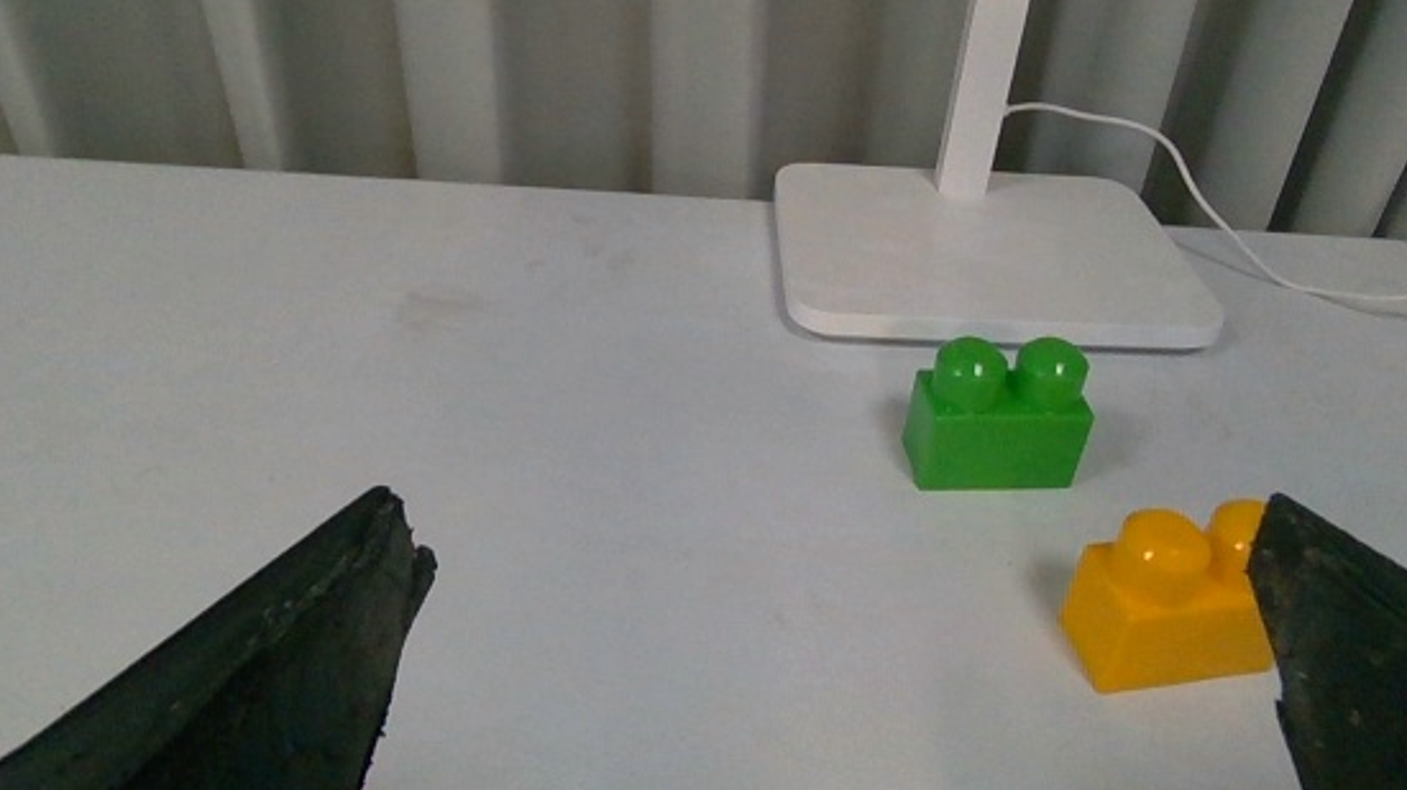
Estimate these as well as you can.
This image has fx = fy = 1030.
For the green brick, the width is 7 cm.
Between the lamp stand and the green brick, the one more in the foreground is the green brick.
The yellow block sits 31 cm from the camera.
